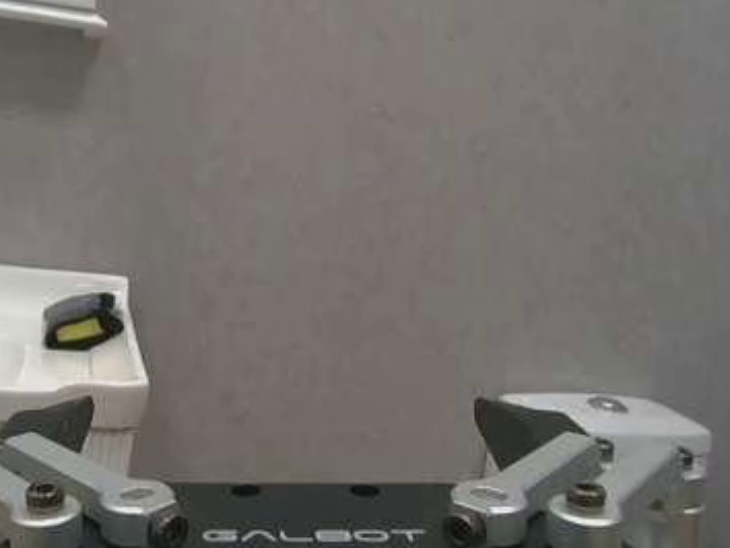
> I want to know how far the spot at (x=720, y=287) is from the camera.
~1.63 meters
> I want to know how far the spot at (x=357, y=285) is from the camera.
~1.38 meters
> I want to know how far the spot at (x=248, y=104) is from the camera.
~1.26 meters
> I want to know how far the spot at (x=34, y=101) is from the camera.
~1.14 meters
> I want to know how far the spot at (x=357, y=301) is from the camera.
~1.39 meters
